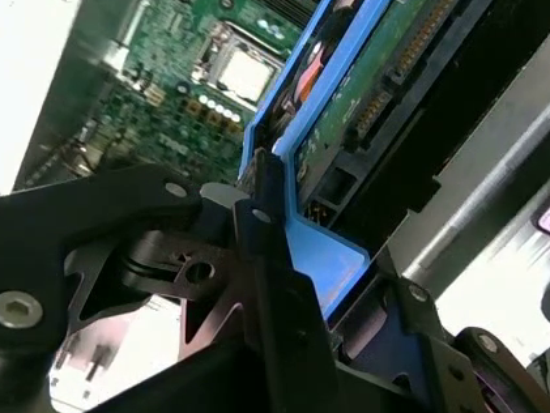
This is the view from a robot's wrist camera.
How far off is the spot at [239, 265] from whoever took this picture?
approx. 4.0 inches
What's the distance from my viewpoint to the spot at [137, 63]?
approx. 16.3 inches
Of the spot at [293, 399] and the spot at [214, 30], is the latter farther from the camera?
yep
